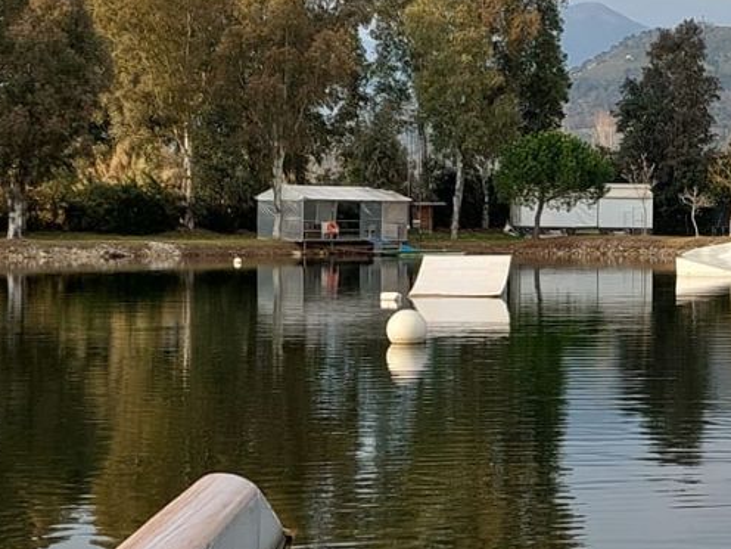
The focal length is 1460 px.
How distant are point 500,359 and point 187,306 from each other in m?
13.8

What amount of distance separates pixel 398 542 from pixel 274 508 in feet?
5.10

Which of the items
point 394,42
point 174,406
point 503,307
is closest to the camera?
point 174,406

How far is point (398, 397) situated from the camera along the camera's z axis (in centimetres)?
1780

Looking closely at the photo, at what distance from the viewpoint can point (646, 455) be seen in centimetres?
1347

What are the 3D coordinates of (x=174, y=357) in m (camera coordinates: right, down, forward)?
(-2.86, 1.26, 22.75)

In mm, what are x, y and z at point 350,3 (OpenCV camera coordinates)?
(-751, -13973, 75802)

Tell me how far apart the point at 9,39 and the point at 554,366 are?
44652 mm

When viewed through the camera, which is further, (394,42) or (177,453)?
(394,42)

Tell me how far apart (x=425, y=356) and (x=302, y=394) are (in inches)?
187

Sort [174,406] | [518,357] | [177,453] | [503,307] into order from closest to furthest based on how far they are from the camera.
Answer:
1. [177,453]
2. [174,406]
3. [518,357]
4. [503,307]

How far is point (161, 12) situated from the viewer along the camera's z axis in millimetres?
65471

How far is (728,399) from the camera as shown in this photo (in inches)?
689

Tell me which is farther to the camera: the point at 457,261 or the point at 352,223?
the point at 352,223

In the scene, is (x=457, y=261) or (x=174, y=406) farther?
(x=457, y=261)

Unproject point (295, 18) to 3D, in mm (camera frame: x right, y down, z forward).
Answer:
(-3081, -11478, 66129)

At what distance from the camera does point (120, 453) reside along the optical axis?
1387 centimetres

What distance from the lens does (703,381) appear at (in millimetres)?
19387

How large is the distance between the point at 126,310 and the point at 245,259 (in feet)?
96.4

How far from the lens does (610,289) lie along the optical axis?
142ft

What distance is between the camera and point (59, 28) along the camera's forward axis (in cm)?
6170

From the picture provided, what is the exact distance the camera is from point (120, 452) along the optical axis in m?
13.9

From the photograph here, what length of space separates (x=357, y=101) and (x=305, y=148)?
25.5 ft
